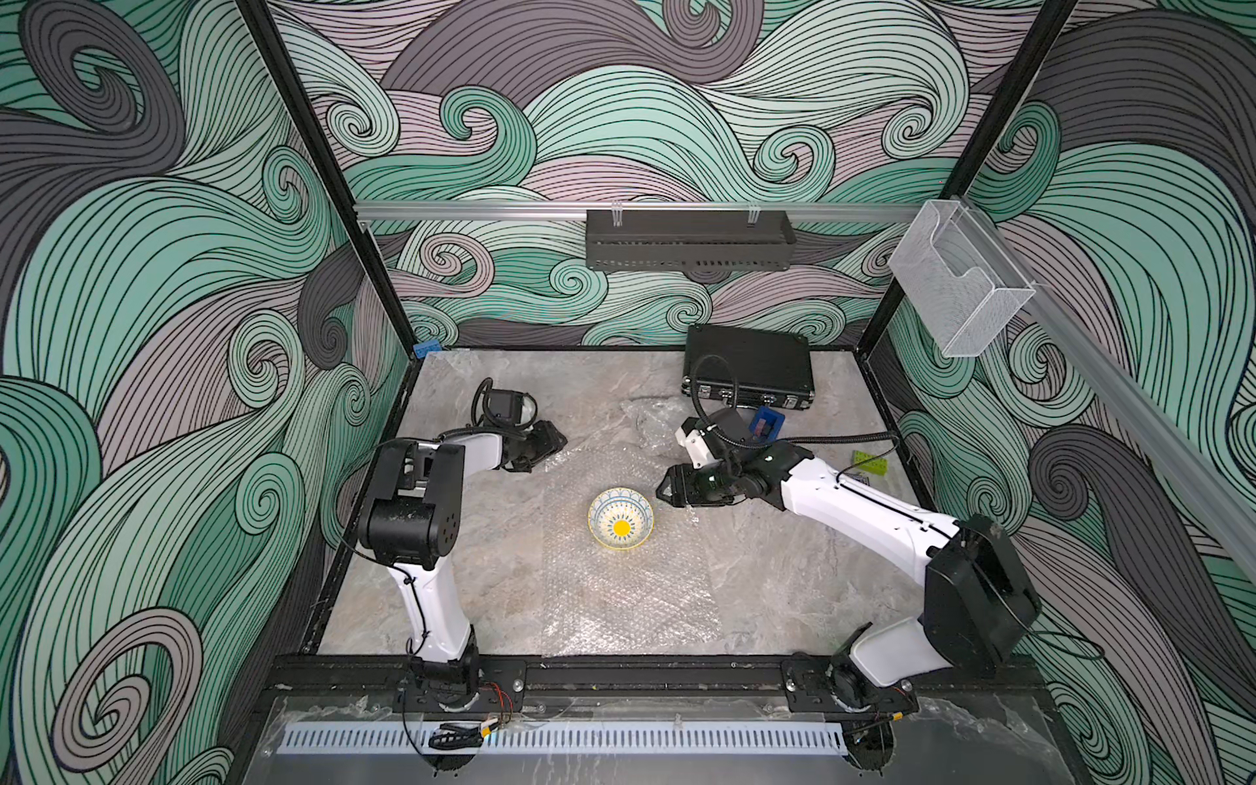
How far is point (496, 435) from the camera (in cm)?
73.2
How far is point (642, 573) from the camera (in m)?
0.863
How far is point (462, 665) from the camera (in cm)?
65.0
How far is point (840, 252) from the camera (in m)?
1.071
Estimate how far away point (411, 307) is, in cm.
118.7
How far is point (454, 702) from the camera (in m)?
0.697
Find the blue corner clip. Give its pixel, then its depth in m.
(421, 350), 1.244 m
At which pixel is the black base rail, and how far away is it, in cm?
(298, 681), 75.2 cm
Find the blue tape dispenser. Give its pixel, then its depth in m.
(766, 422), 1.007 m
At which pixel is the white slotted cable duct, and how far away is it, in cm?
(294, 737), 70.8 cm
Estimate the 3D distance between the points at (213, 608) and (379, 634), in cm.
24.0
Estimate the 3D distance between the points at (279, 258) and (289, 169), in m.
0.163
